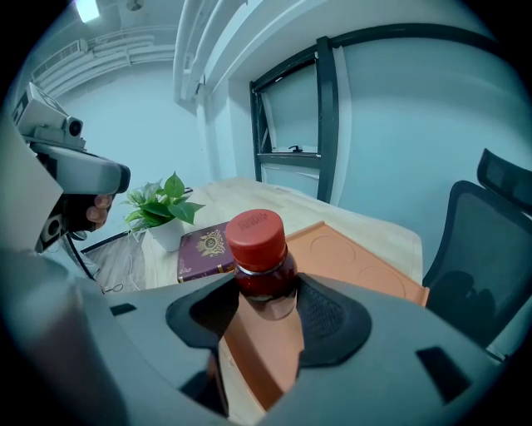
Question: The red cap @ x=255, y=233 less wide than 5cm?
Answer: Yes.

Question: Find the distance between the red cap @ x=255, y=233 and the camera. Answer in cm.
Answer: 7.3

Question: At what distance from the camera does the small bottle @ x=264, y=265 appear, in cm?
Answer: 7.4

